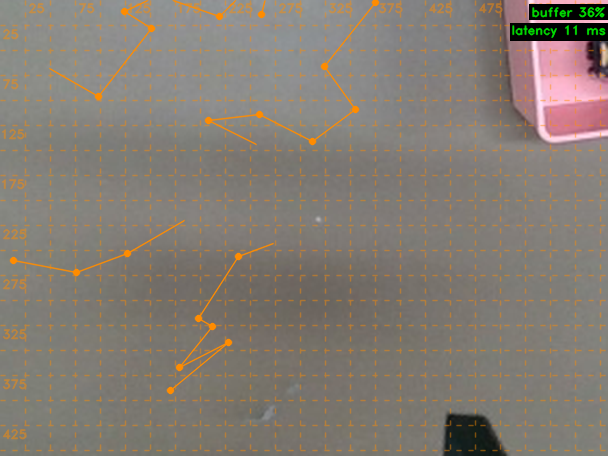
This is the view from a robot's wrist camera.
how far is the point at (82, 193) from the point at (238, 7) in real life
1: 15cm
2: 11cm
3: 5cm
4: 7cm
1
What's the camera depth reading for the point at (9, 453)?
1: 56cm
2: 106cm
1
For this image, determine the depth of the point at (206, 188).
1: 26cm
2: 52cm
2
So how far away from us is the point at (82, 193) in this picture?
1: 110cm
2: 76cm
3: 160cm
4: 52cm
4
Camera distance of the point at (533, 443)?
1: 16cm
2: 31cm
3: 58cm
3
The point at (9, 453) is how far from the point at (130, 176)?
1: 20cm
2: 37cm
1
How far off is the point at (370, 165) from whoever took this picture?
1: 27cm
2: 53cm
2
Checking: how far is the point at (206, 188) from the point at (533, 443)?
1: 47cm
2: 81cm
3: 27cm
3
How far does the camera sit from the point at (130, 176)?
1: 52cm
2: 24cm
1
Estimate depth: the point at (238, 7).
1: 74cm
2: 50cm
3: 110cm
2
